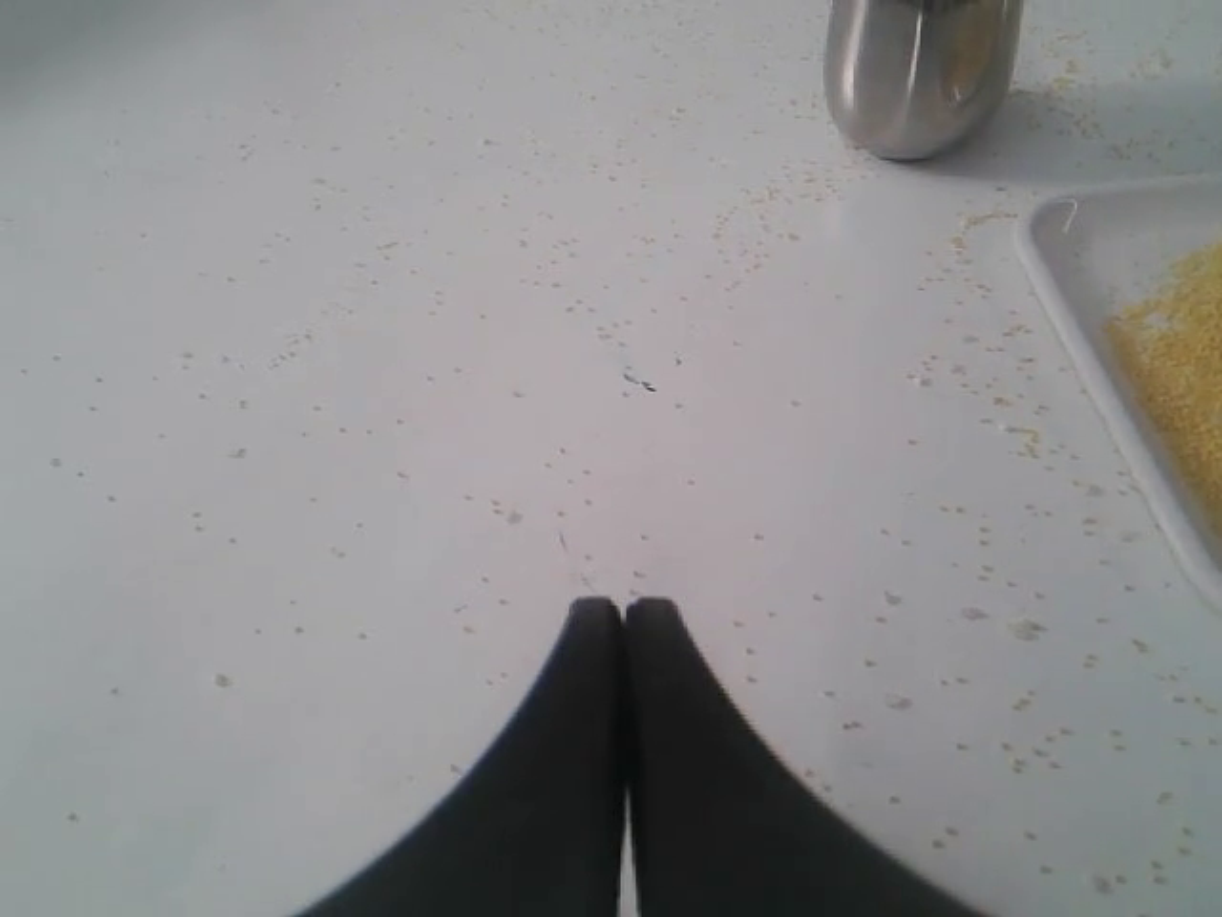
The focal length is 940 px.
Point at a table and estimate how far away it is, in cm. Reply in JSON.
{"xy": [382, 383], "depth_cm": 33.8}
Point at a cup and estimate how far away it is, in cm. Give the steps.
Position in the image: (919, 79)
Edge pixels: (823, 81), (1011, 81)
Size in the image = 1011 - 823 = 188 px
True size ≈ 7.3 cm
Depth = focal length × true size / size in the image = 940 × 7.3 / 188 = 36.5 cm
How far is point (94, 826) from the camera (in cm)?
23.6
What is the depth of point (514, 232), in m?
0.39
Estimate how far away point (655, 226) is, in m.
0.39
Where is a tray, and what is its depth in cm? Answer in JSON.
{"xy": [1070, 220], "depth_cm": 35.1}
